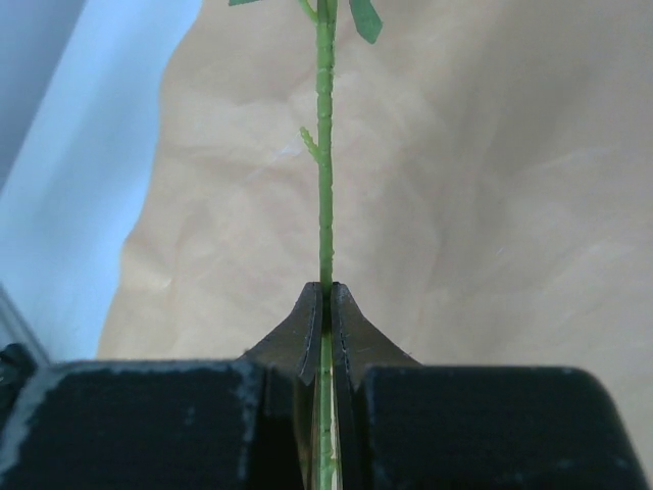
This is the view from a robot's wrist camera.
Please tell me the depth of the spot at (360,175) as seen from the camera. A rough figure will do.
25 cm
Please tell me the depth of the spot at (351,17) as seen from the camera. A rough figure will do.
27 cm
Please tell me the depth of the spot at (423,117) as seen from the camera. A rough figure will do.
24 cm
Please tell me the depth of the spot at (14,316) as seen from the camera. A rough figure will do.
43 cm
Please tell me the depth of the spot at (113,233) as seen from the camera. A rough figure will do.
36 cm
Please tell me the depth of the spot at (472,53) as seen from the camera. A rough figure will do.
23 cm
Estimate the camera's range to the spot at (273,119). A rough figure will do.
29 cm
